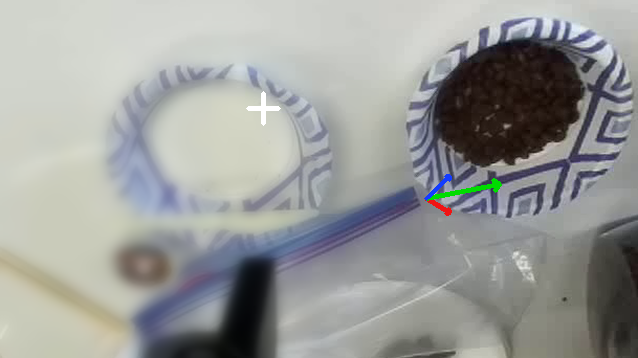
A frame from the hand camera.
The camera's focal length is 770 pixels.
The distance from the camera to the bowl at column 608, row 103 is 510 mm.
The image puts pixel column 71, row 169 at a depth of 566 mm.
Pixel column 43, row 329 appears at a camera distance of 654 mm.
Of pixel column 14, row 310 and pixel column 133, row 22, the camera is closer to pixel column 133, row 22.
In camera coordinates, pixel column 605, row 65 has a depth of 486 mm.
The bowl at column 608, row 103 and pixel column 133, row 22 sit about 316 mm from each other.
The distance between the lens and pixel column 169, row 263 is 557 mm.
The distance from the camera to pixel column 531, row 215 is 545 mm.
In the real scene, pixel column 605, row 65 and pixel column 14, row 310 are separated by 496 mm, point to point.
